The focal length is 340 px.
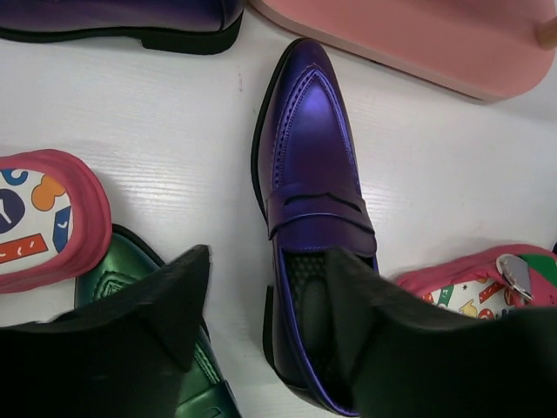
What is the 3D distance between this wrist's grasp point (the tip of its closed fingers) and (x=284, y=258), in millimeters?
102

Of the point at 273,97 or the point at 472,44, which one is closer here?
the point at 273,97

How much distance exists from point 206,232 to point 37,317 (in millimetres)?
144

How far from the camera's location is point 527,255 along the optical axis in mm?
358

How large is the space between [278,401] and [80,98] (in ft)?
1.035

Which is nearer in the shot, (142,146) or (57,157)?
(57,157)

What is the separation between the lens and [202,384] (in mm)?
240

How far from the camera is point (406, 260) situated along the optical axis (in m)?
0.358

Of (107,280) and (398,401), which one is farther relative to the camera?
(107,280)

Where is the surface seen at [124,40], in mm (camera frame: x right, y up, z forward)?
(-132, 147, 286)

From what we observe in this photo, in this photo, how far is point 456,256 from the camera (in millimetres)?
377

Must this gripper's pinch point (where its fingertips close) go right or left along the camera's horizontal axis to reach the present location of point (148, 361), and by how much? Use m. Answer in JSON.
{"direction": "left", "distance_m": 0.030}

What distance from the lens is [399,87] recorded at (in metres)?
0.361

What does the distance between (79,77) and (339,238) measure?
0.245 meters

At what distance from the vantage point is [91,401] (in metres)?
0.068

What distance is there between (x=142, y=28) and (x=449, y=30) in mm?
298

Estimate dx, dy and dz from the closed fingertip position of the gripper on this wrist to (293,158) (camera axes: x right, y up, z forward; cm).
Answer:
(1.6, 5.9, 11.5)

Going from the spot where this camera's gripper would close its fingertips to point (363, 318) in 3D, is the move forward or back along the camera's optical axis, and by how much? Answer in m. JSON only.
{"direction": "back", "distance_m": 0.052}

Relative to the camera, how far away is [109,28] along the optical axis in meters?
0.265

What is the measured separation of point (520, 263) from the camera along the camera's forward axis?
0.334 meters

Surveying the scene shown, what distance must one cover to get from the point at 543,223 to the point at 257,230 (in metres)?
0.360

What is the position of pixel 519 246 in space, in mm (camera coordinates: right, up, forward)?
(269, -37, 380)

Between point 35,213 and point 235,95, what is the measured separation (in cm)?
18.8

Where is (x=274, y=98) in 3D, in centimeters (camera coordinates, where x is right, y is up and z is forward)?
(-0.5, 9.6, 28.5)

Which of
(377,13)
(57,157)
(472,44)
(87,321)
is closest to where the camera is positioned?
(87,321)

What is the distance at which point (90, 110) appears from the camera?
277 millimetres

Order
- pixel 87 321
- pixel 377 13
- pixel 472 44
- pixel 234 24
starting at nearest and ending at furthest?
pixel 87 321, pixel 234 24, pixel 377 13, pixel 472 44
